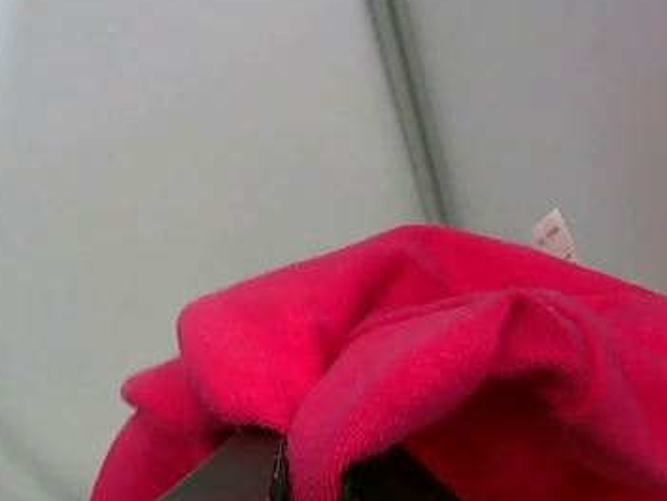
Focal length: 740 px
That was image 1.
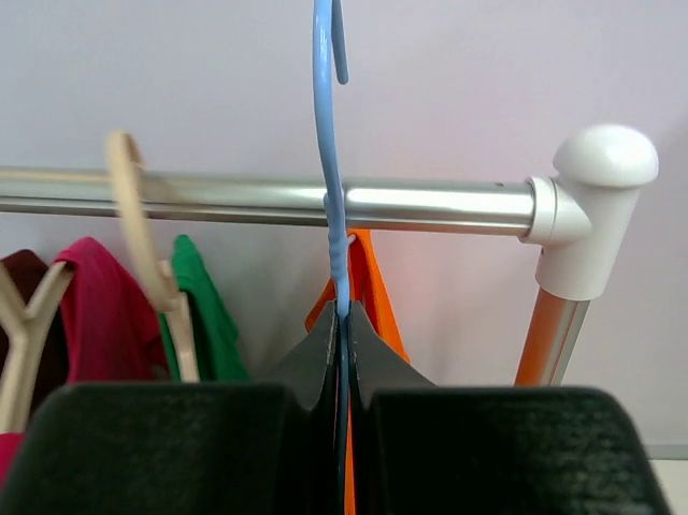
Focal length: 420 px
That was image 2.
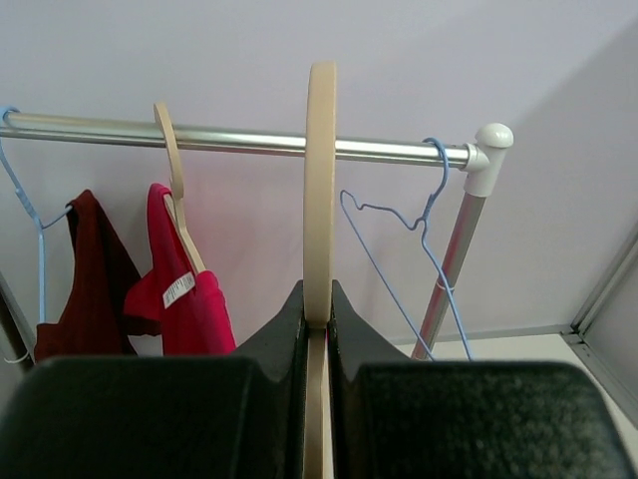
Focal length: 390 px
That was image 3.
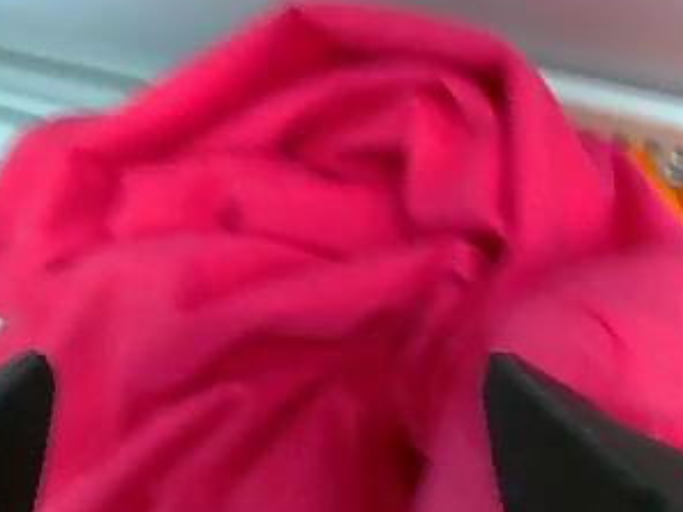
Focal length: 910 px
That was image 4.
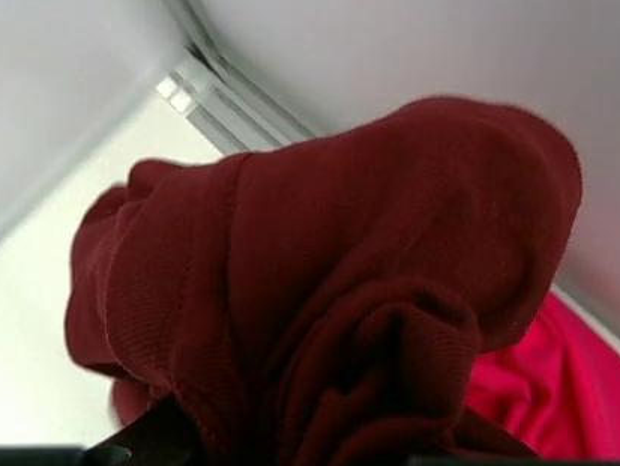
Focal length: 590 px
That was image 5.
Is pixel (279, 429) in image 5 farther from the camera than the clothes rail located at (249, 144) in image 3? no
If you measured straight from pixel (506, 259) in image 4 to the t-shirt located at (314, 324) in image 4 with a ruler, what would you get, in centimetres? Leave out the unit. 5.4
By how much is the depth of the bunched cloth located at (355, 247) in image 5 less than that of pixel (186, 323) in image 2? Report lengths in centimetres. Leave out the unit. 12.9
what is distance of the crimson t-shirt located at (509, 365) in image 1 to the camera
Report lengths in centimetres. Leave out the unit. 11.3
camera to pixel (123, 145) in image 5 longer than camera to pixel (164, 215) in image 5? yes
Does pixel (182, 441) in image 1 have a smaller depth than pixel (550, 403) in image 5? yes
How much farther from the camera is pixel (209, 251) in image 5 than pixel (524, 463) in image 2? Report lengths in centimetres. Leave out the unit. 6.3
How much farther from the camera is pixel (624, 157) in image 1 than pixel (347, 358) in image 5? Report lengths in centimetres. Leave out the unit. 43.7
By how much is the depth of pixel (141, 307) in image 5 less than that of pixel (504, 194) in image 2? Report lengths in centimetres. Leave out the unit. 5.6
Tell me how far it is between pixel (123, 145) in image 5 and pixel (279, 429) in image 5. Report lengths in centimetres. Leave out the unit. 67.7
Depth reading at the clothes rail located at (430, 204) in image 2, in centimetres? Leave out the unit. 15.1
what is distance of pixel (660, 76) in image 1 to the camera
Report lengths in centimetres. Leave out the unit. 45.2
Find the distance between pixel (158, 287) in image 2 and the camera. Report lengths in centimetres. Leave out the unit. 16.4
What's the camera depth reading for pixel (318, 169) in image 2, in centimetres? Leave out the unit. 39.8
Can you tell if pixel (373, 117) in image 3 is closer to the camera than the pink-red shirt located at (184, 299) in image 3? no
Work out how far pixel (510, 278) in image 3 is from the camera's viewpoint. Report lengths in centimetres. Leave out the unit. 82.0
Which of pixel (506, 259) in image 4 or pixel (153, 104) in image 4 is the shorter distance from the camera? pixel (506, 259) in image 4
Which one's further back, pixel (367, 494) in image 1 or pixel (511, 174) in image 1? pixel (511, 174) in image 1
